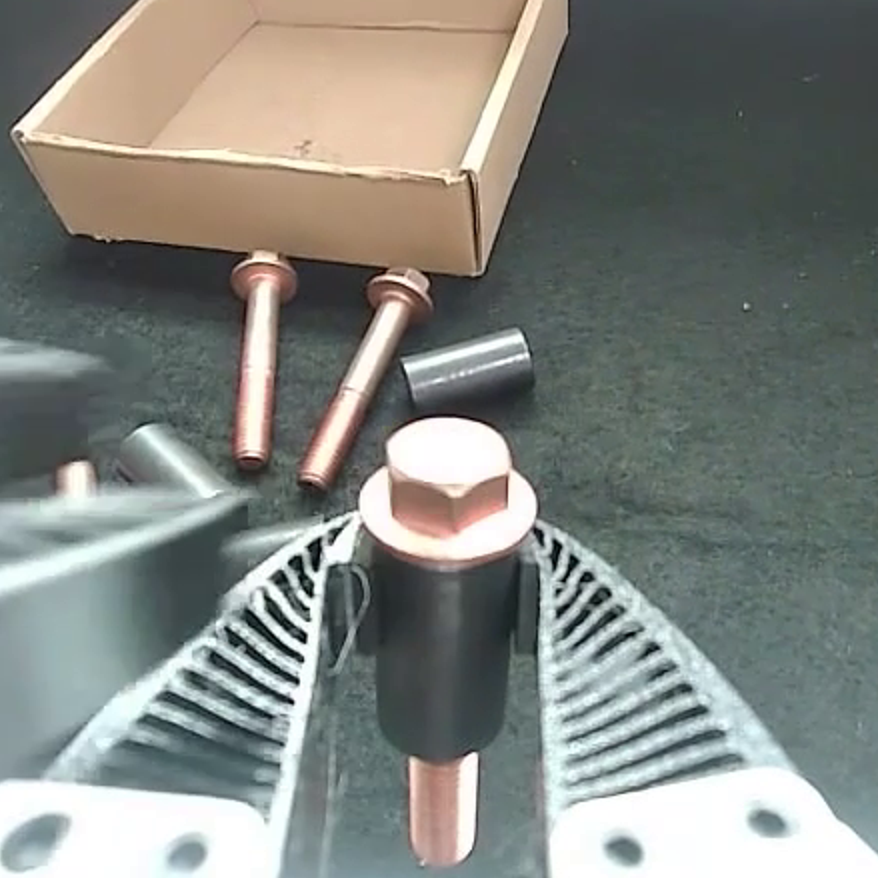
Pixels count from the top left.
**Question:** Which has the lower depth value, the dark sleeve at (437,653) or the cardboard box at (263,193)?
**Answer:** The dark sleeve

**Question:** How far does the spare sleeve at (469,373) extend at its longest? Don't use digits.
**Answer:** Four centimetres

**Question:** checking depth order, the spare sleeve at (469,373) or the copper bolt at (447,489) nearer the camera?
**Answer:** The copper bolt

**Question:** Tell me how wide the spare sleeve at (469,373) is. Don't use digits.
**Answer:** Two centimetres

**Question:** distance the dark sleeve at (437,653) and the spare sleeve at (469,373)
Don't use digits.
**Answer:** Fourteen centimetres

